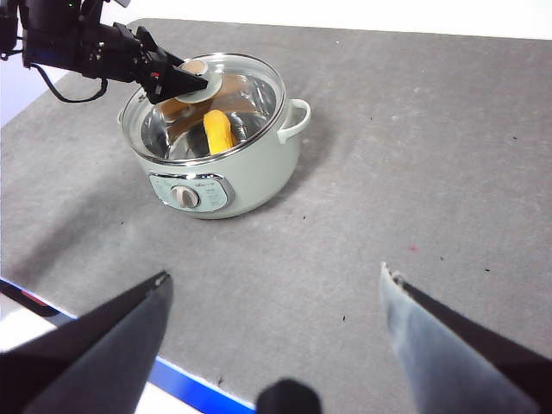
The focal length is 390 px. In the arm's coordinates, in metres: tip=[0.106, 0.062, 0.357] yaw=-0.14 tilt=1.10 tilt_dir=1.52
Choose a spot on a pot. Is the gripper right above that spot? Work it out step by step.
Pot: pixel (251, 177)
Spot straight below the gripper: below the picture
Gap right in the picture ~ -0.083 m
Gap up in the picture ~ 0.314 m
Picture right, in the arm's axes = (cos(yaw), sin(yaw)) = (cos(-0.14), sin(-0.14)) = (0.990, -0.140)
Picture up, in the arm's axes = (-sin(yaw), cos(yaw)) = (0.140, 0.990)
Move = gap right * picture right + gap up * picture up = -0.083 * (0.990, -0.140) + 0.314 * (0.140, 0.990) = (-0.038, 0.322) m
Target = tip + move = (0.106, 0.062) + (-0.038, 0.322) = (0.068, 0.384) m
Distance to move = sqrt((-0.038)**2 + 0.322**2) = 0.324 m
Lined up (within 0.02 m)? 0.324 >= 0.02, so no
